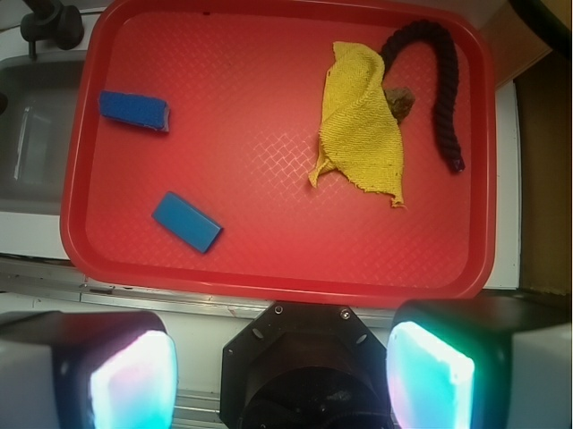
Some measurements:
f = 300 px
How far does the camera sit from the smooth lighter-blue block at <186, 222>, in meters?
Somewhere near 0.287 m.
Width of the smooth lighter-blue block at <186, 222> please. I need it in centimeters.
I'd say 3.3 cm.
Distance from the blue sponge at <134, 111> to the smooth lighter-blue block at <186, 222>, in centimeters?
12.4 cm
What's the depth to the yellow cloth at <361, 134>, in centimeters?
28.5 cm or so.
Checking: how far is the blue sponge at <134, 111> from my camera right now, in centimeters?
28.8 cm from the camera.
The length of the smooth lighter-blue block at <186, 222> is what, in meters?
Approximately 0.066 m.
